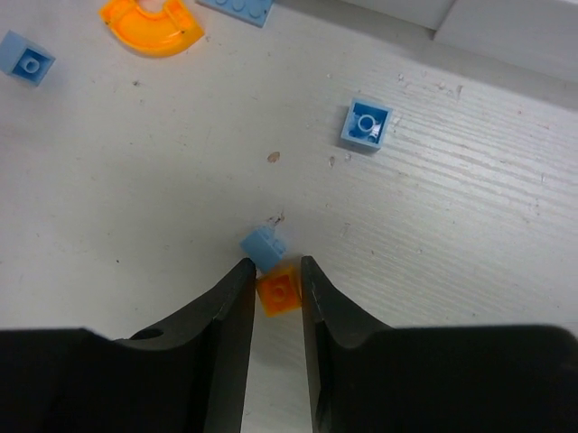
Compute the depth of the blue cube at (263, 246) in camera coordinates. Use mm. 139 millimeters
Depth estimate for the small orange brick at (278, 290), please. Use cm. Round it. 15 centimeters
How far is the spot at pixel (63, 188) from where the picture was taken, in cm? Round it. 16 centimeters
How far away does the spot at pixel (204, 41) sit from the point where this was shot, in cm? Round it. 15 centimeters
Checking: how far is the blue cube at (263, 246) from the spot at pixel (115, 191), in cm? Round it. 8 centimeters
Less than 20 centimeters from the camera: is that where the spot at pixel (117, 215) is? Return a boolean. True
